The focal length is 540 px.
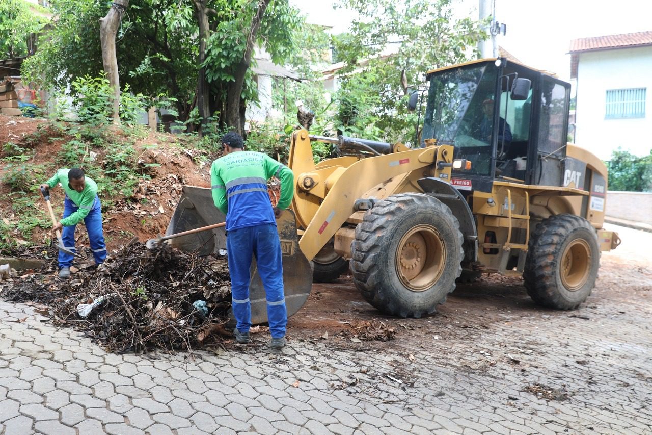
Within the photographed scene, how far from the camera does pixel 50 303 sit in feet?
17.5

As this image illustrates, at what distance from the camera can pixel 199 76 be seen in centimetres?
1136

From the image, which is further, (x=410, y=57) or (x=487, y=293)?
(x=410, y=57)

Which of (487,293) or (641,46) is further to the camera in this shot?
(641,46)

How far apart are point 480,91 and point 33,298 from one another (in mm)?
5625

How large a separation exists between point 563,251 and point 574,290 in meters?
0.67

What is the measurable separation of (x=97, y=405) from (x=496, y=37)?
11044mm

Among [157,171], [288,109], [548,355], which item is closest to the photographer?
[548,355]

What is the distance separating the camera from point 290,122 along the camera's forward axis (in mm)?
13039

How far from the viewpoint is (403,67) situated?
14391mm

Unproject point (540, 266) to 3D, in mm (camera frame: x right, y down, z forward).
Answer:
(2754, 629, 6977)

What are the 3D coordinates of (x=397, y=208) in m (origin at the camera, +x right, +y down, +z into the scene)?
(0.72, -0.09, 5.46)

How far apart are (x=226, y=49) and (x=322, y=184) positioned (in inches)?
232

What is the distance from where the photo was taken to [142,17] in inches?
475

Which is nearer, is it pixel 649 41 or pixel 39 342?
pixel 39 342

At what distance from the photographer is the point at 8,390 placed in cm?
339

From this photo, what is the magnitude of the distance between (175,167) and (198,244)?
13.0 feet

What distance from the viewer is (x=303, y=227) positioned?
6047mm

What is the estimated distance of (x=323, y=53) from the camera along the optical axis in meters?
28.3

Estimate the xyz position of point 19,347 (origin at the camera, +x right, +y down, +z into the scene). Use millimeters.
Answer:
(-2311, 980, 4094)

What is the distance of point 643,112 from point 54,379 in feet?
92.1

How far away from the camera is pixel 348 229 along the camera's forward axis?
5.90m

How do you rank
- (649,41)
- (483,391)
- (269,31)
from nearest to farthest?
1. (483,391)
2. (269,31)
3. (649,41)
